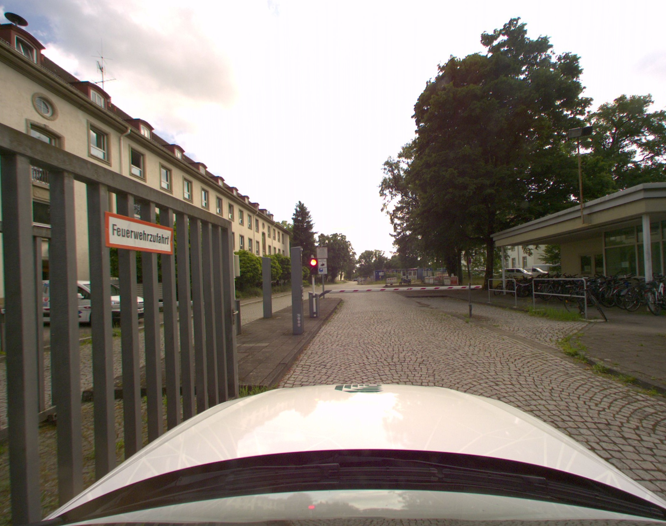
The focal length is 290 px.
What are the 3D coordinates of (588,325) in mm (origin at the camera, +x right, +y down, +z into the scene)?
(6327, 1532, 6529)

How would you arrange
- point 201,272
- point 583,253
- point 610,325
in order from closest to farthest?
point 201,272 < point 610,325 < point 583,253

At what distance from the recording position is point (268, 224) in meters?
51.2

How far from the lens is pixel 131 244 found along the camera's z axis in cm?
201

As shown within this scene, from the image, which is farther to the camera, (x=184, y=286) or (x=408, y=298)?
(x=408, y=298)

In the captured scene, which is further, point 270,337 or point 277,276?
point 277,276

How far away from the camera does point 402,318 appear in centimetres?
994

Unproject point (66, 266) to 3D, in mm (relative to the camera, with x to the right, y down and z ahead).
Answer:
(-1415, 25, 1645)

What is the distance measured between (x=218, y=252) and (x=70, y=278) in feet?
5.28

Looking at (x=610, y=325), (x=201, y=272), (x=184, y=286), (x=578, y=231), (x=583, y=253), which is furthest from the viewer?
(x=583, y=253)

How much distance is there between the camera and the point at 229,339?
3335 mm

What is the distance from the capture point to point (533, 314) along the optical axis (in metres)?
9.13

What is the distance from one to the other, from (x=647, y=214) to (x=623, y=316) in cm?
374

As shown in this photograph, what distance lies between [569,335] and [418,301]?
12929mm

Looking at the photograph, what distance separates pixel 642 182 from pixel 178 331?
39.4 feet

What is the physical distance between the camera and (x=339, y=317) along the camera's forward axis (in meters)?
10.8

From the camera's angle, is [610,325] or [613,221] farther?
[613,221]

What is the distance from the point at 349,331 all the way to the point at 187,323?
5.58m

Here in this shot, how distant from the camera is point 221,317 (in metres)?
3.20

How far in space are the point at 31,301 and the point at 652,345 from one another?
7.81 metres

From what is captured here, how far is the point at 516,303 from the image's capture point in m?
11.1

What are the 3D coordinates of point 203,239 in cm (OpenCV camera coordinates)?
(-126, -22, 294)

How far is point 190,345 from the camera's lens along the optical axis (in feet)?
8.49
